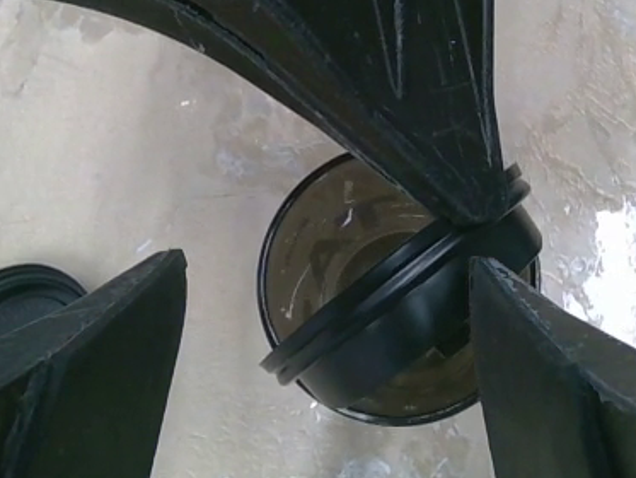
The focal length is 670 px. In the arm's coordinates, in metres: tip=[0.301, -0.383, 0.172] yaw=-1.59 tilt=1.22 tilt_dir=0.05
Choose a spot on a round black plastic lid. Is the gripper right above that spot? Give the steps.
Round black plastic lid: pixel (12, 297)
Spot straight below the gripper: (333, 283)
Offset right in the picture ≈ -0.182 m
Offset up in the picture ≈ 0.025 m, ignoring height (the point only appears below the landing spot because of the viewpoint)
Picture right, in the arm's axes = (cos(yaw), sin(yaw)) = (cos(-1.59), sin(-1.59)) = (-0.019, -1.000)
Picture up, in the arm's axes = (-sin(yaw), cos(yaw)) = (1.000, -0.019)
Move = offset right × picture right + offset up × picture up = -0.182 × (-0.019, -1.000) + 0.025 × (1.000, -0.019) = (0.028, 0.182) m
Goal = tip + move = (0.301, -0.383) + (0.028, 0.182) = (0.329, -0.201) m
Distance to move = √(0.028² + 0.182²) = 0.184 m
Lined up (within 0.02 m)? 0.184 ≥ 0.02, so no
